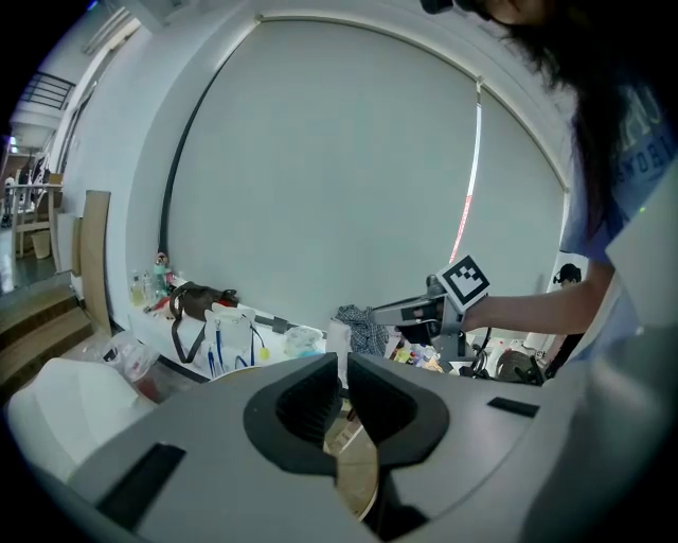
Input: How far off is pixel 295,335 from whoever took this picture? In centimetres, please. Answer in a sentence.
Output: From the viewpoint of this photo, pixel 295,335 is 74.1 cm away.
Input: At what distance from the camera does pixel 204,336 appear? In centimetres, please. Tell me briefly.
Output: From the lens, pixel 204,336 is about 58.4 cm away.
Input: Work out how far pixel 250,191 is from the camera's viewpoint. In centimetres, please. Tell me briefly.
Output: The image puts pixel 250,191 at a depth of 66.6 cm.
